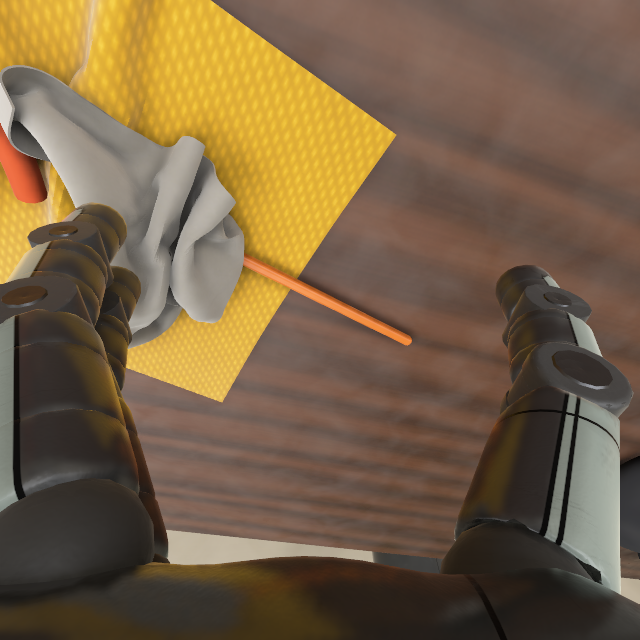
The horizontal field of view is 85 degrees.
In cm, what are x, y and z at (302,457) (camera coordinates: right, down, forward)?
(-2.0, 16.0, 40.6)

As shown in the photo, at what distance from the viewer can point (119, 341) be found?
0.10 meters

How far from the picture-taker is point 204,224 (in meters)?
0.20

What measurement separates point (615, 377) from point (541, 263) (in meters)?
0.22

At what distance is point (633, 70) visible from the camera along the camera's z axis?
191 mm

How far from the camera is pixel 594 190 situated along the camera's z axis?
0.753ft

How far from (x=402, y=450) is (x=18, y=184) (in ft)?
1.32

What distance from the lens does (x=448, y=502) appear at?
47.4cm

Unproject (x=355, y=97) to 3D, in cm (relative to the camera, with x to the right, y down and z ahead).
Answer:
(2.0, -12.5, 19.7)

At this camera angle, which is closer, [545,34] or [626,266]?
[545,34]

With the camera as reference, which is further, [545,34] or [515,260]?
[515,260]

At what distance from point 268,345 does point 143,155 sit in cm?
16.6

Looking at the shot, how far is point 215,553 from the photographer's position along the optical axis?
1.68 meters

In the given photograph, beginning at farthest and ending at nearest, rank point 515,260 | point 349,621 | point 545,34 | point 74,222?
1. point 515,260
2. point 545,34
3. point 74,222
4. point 349,621

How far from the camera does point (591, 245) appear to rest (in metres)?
0.25

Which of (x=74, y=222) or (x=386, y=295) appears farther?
(x=386, y=295)

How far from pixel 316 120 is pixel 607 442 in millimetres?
203

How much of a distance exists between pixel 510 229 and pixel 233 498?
443 mm

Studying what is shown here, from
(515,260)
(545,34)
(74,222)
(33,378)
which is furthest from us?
(515,260)

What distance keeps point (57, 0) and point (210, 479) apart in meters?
0.44

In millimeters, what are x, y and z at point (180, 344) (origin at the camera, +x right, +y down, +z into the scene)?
(-120, 21, 301)

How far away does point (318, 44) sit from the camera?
183mm

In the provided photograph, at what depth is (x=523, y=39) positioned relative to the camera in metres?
0.18
